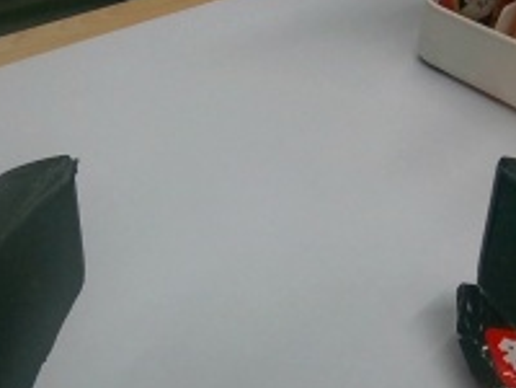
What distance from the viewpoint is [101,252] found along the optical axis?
0.282m

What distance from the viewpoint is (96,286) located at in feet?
0.874

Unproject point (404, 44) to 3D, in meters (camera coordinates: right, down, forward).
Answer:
(0.119, -0.121, 0.466)

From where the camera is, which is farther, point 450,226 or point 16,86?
point 16,86

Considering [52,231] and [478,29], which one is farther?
[478,29]

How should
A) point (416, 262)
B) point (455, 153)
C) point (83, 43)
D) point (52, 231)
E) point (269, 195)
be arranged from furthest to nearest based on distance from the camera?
point (83, 43) → point (455, 153) → point (269, 195) → point (416, 262) → point (52, 231)

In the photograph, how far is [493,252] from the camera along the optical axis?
0.104 metres

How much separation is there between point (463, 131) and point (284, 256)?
0.575 feet

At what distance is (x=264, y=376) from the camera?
240 mm

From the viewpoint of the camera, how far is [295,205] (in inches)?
12.56

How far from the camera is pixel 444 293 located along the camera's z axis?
0.282 m

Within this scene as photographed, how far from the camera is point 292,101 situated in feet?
1.290

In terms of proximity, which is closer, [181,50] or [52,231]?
[52,231]

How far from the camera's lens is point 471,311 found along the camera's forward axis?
0.835 feet

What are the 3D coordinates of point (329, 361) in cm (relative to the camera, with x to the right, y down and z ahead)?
(3.2, 7.4, 24.8)

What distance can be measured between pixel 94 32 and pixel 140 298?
273 millimetres

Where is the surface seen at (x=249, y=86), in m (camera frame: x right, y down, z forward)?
(-0.006, -0.076, 0.403)

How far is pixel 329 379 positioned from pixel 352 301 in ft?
0.147

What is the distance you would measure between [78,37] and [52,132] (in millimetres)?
131

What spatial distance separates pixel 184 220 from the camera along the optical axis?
0.993ft

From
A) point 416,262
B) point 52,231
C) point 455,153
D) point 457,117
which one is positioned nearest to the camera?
point 52,231

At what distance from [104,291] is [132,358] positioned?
0.040 metres

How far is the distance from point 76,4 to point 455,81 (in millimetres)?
1717
